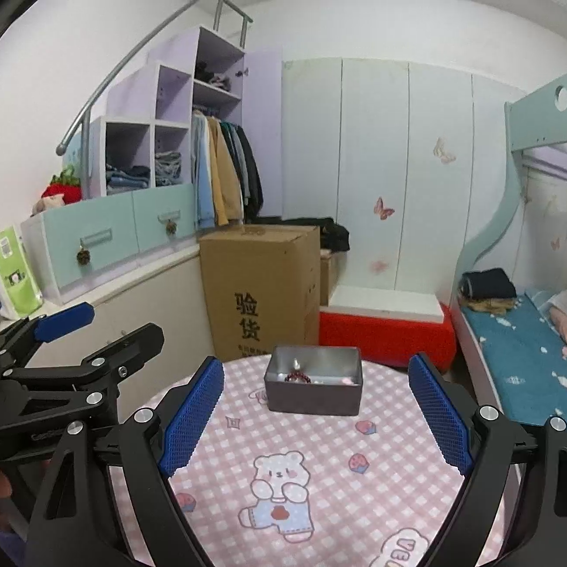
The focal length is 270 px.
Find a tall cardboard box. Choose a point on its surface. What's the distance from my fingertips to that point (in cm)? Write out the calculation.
Where the fingertips would meet: pixel (315, 364), depth ≈ 12.9 cm
Tall cardboard box: pixel (261, 274), depth ≈ 102.2 cm
Forward = object depth − fingertip depth = 102.2 − 12.9 = 89.3 cm
Right of the fingertips ≈ -20.0 cm
Down from the fingertips ≈ -9.7 cm
Distance = √(forward² + right² + down²) = √(89.3² + (-20.0)² + (-9.7)²) = 92.0 cm
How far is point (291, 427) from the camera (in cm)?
36.6
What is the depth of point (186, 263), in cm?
102.7
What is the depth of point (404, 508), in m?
0.23
